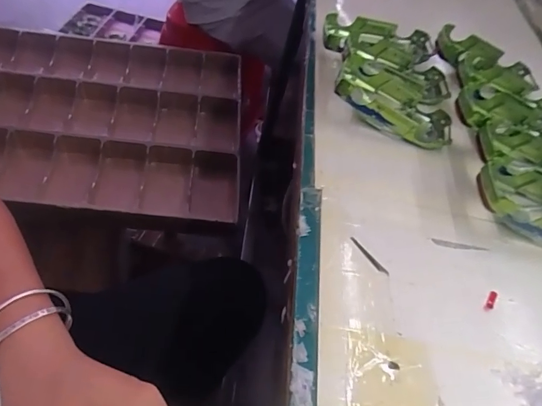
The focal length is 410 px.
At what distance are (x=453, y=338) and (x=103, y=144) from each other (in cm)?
58.1

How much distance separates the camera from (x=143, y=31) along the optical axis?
1.667m

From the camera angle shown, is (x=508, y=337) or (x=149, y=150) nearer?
(x=508, y=337)

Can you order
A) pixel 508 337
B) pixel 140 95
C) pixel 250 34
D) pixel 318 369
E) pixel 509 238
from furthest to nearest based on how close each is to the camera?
pixel 250 34 → pixel 140 95 → pixel 509 238 → pixel 508 337 → pixel 318 369

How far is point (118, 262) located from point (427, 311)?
1.735 ft

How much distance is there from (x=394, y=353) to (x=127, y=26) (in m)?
1.759

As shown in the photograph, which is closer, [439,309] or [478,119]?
[439,309]

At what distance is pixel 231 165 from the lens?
735 millimetres

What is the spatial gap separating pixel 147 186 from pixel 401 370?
1.618 feet

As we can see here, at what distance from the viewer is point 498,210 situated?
371mm

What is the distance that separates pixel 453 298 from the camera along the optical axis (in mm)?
350

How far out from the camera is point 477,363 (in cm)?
32.3

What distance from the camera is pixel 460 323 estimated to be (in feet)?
1.110

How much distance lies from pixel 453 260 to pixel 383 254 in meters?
0.060

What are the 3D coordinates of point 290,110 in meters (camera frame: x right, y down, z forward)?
(0.048, -0.263, 1.167)

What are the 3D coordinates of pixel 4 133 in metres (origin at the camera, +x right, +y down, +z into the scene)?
(-0.460, -0.121, 0.647)

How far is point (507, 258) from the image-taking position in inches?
15.11

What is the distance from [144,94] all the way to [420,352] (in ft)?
2.187

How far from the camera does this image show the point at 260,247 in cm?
104.2

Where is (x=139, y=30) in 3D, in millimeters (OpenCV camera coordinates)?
(-557, -731, 1646)

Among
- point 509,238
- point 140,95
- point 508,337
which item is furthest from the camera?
point 140,95

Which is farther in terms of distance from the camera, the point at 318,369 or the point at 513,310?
the point at 513,310

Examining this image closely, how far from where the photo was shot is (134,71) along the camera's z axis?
2.764 ft
